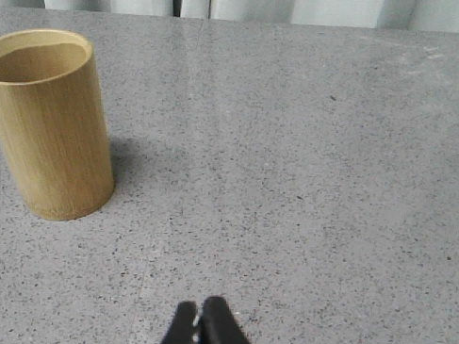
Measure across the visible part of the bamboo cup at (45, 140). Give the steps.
Actual size ≈ 14.6 cm
Opposite edges: (27, 30), (58, 220)
Apparent size = sqrt((58 - 27)^2 + (220 - 30)^2) = 193 px
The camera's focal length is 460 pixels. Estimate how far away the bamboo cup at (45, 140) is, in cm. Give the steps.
Distance from the camera = focal length * actual size / apparent size = 460 * 14.6 / 193 = 34.8 cm
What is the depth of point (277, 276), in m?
0.349
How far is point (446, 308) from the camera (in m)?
0.331
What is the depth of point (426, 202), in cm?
40.8
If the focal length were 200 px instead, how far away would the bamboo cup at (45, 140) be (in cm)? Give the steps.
Distance from the camera = focal length * actual size / apparent size = 200 * 14.6 / 193 = 15.1 cm
